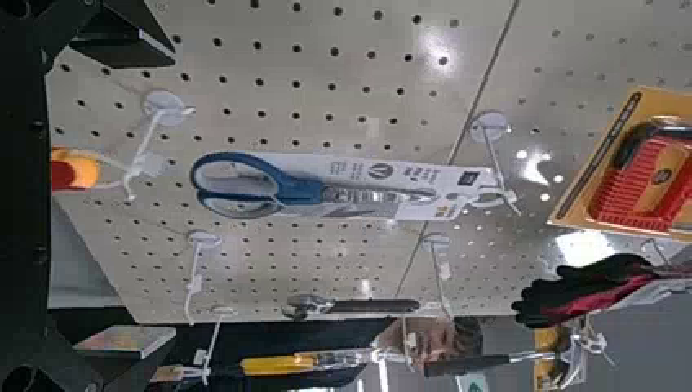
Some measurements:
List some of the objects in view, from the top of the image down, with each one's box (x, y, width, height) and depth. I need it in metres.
- white pegboard hook: [80, 91, 116, 110]; 0.290 m
- white pegboard hook: [470, 111, 51, 105]; 0.328 m
- red and black tool: [588, 118, 104, 114]; 0.261 m
- orange and yellow handle: [51, 147, 49, 44]; 0.225 m
- blue-handled scissors: [191, 152, 245, 67]; 0.247 m
- white pegboard hook: [184, 230, 38, 95]; 0.413 m
- white pegboard hook: [421, 232, 33, 86]; 0.449 m
- black and red glove: [512, 255, 147, 73]; 0.394 m
- white pegboard hook: [189, 305, 49, 80]; 0.489 m
- white pegboard hook: [573, 318, 42, 50]; 0.567 m

